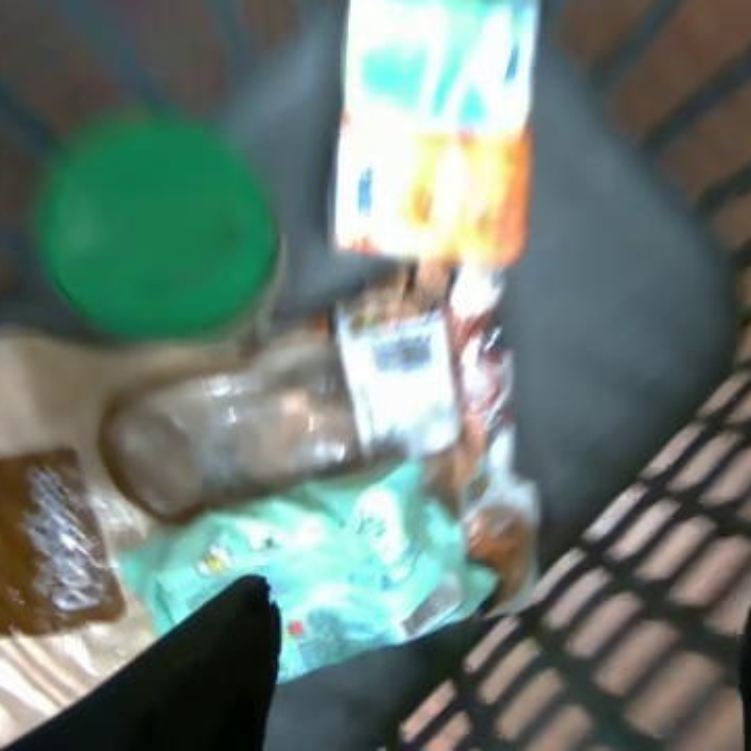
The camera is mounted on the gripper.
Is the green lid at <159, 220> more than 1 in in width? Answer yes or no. Yes
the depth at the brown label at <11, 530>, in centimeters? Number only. 24.8
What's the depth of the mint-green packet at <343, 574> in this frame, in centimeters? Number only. 24.3
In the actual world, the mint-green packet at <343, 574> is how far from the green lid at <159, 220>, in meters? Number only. 0.133
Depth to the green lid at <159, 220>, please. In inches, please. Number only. 7.6
